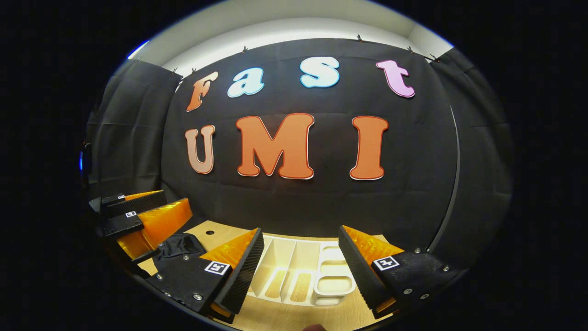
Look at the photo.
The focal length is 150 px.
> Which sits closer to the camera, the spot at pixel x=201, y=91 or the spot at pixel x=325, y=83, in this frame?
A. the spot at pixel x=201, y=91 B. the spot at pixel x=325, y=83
B
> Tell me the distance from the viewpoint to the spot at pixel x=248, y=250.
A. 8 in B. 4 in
B
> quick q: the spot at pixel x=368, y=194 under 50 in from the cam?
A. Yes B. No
A
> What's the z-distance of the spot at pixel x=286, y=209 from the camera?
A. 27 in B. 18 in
A
